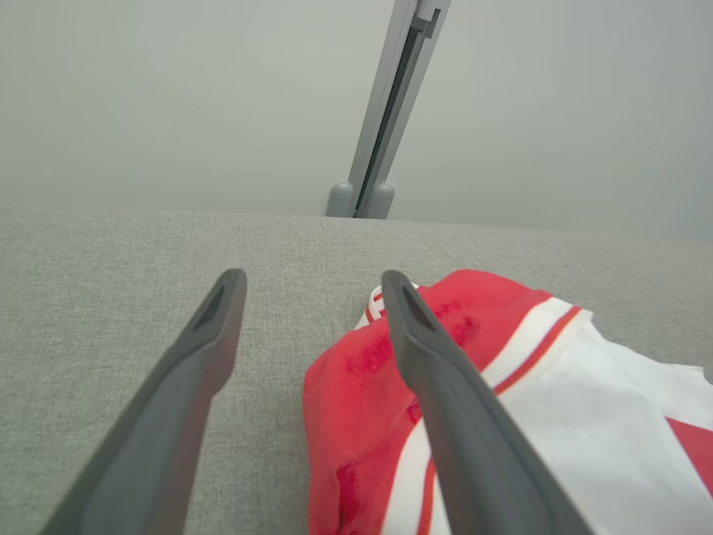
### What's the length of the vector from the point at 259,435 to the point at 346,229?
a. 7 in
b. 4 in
a.

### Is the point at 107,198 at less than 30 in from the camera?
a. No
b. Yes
b.

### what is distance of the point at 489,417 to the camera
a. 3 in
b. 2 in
a.

